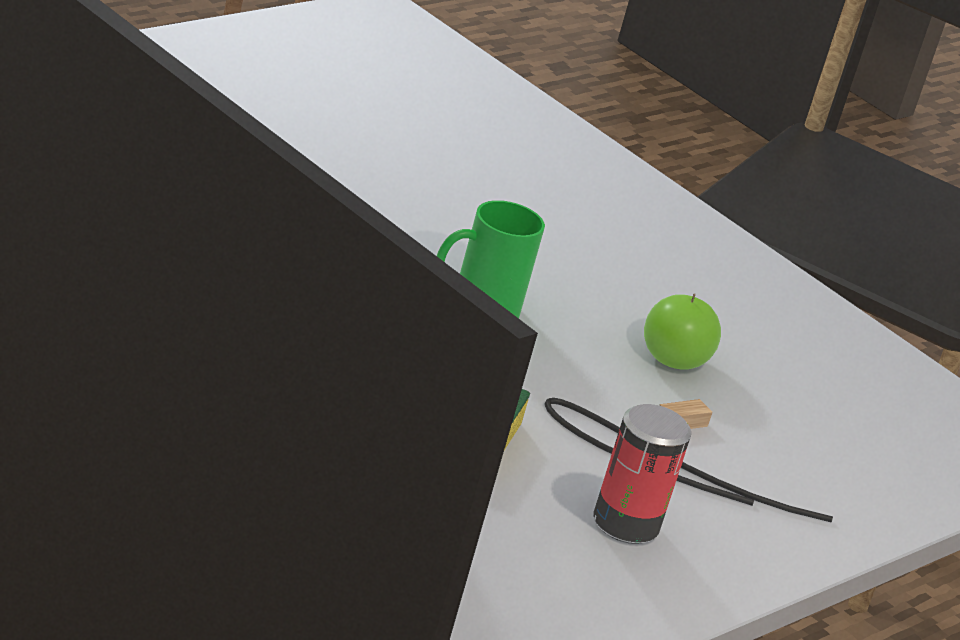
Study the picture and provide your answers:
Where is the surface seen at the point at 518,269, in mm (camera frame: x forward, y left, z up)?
(2900, -40, 53)

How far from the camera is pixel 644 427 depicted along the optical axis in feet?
8.51

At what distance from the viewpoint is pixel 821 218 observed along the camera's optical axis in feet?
12.47

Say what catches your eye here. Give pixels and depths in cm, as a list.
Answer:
- can (641, 473): 260.0 cm

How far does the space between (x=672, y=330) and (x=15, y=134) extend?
0.77 m

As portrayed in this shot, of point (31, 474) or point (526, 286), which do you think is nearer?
point (31, 474)

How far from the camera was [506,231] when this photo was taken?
2.95 m

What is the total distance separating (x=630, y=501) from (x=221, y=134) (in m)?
0.60

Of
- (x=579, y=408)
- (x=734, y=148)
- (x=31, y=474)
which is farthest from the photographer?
(x=734, y=148)

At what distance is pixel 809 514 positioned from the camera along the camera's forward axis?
2.75 meters

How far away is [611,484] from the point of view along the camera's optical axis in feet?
8.61

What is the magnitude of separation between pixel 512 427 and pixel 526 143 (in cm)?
67.1

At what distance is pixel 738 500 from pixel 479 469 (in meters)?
0.69

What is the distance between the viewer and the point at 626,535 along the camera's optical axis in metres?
2.63

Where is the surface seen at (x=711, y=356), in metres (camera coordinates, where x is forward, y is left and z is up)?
(2.929, -0.244, -0.038)

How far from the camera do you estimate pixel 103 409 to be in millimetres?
2455

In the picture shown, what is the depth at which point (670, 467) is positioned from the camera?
2602 millimetres

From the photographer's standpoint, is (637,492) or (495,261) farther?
(495,261)
